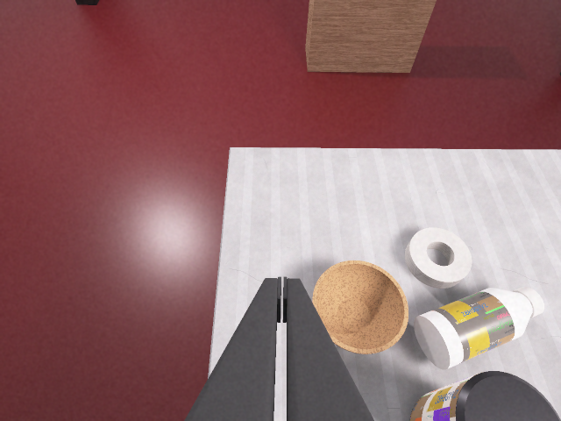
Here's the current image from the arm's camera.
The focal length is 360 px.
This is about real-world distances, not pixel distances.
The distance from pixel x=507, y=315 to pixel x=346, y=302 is 6.1 in.
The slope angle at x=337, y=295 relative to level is 41 degrees.
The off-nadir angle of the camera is 34 degrees.
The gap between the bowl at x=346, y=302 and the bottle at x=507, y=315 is 0.5 in.
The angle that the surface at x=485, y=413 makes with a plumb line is 90 degrees.
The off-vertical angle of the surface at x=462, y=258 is 90 degrees.
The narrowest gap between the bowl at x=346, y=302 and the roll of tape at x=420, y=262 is 1.8 in.
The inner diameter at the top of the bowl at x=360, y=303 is 3.5 in.
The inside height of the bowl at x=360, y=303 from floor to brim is 1.4 in.
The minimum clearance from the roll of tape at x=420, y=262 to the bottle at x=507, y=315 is 0.8 in.
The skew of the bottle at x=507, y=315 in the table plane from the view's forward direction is 68 degrees.
